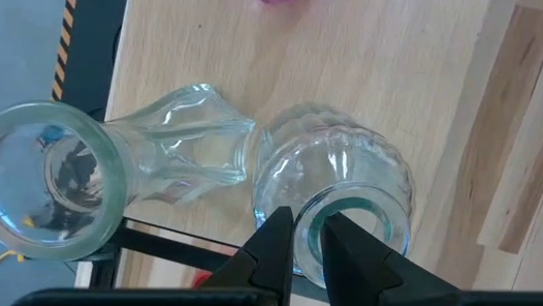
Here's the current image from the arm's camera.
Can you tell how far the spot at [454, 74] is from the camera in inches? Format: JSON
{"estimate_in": 7.2}
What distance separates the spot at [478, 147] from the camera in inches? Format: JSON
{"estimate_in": 12.8}
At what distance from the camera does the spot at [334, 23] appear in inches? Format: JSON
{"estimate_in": 7.3}
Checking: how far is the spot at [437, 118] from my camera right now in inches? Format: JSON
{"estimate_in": 7.3}
